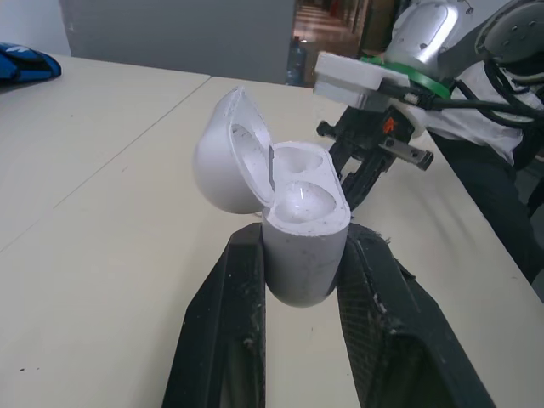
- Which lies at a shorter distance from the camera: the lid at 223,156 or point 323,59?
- That would be the lid at 223,156.
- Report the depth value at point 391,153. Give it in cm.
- Somewhere near 25.2 cm.
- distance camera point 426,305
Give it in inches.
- The depth is 2.5 in.
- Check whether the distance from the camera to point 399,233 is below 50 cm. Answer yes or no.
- Yes.
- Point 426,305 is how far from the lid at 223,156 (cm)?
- 5.0 cm or so.
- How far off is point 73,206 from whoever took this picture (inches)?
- Somewhere near 11.5 in.
